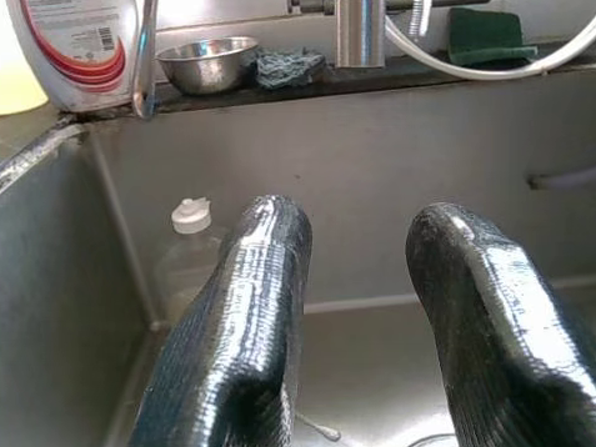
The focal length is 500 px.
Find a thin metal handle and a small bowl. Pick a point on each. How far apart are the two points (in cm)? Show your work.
Thin metal handle: at (144, 100), depth: about 40.6 cm
Small bowl: at (211, 66), depth: about 40.0 cm
Offset in the image plane: about 6.2 cm
Depth offset = 40.6 - 40.0 = 0.6 cm
Total distance = sqrt(offset in the image plane^2 + depth offset^2) = sqrt(6.2^2 + 0.6^2) = 6.2 cm
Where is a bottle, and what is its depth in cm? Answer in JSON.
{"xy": [189, 262], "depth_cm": 40.1}
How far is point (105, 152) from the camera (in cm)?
42.2
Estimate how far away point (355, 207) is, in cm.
46.0
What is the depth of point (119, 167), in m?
0.429
